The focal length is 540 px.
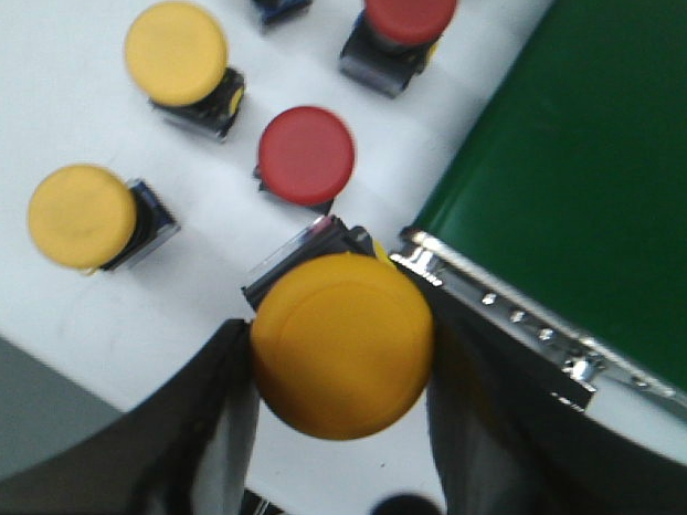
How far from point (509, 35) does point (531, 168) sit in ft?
0.353

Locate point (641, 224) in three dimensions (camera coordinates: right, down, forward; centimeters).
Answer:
(12.3, -1.4, 22.6)

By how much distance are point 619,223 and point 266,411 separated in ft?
0.611

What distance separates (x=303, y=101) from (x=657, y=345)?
198 mm

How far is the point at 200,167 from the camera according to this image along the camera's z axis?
0.907 ft

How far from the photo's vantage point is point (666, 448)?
0.303 metres

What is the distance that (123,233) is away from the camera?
0.665ft

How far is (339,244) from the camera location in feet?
0.571

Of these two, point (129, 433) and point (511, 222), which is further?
point (511, 222)

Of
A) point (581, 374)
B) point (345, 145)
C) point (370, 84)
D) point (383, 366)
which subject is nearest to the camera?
point (383, 366)

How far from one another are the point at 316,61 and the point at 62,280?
170 millimetres

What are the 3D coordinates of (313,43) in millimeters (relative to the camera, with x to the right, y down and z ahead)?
(-16, -113, 281)

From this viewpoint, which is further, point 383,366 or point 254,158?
point 254,158

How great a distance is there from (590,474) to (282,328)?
0.212 feet

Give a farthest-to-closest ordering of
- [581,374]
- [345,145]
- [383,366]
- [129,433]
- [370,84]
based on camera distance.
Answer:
[370,84] → [581,374] → [345,145] → [383,366] → [129,433]

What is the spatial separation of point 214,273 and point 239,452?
0.584ft

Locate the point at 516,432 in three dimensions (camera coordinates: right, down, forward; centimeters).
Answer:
(2.4, 2.4, 7.6)

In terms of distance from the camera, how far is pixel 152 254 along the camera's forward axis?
0.274m

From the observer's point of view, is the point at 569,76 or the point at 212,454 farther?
the point at 569,76

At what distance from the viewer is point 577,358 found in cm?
25.7

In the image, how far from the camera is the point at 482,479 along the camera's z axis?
0.296ft

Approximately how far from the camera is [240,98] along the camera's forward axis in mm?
251

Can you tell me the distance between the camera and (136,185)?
0.256 m
